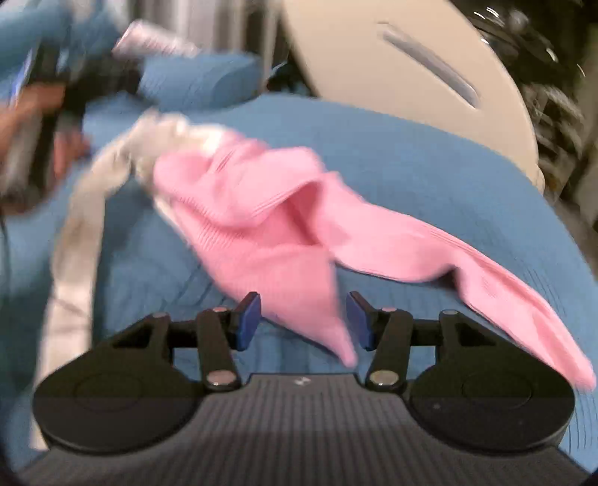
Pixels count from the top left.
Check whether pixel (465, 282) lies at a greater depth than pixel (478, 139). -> No.
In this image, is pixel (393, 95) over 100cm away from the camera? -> No.
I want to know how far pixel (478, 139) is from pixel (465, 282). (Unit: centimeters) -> 70.8
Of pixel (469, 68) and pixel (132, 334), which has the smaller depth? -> pixel (132, 334)
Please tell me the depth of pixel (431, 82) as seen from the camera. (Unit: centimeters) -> 66.7
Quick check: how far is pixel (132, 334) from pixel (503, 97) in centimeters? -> 96.9
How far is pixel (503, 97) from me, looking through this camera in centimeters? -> 59.5
